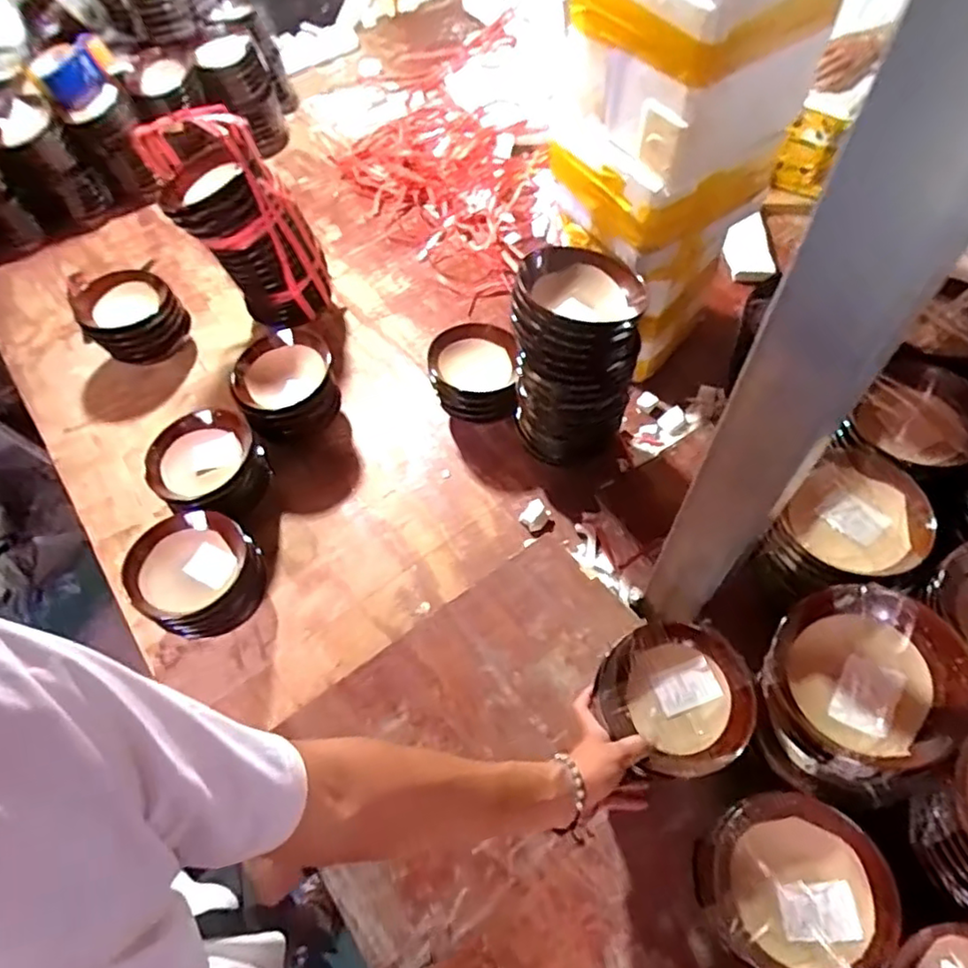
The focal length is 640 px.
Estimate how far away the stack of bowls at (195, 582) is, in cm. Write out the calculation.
Edge pixels: (121, 575), (267, 575)
True size ≈ 21.1 cm
Size in pixels = 267 - 121 = 146 px
Distance from the camera = focal length · true size / size in pixels = 640 · 21.1 / 146 = 92.5 cm
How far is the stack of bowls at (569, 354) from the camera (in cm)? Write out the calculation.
Edge pixels: (580, 247), (565, 466)
True size ≈ 31.6 cm
Size in pixels = √((580 - 565)² + (466 - 247)²) = 220 px
Distance from the camera = focal length · true size / size in pixels = 640 · 31.6 / 220 = 91.9 cm
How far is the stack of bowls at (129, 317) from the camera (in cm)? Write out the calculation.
Edge pixels: (73, 315), (190, 315)
True size ≈ 22.1 cm
Size in pixels = 190 - 73 = 117 px
Distance from the camera = focal length · true size / size in pixels = 640 · 22.1 / 117 = 120.9 cm
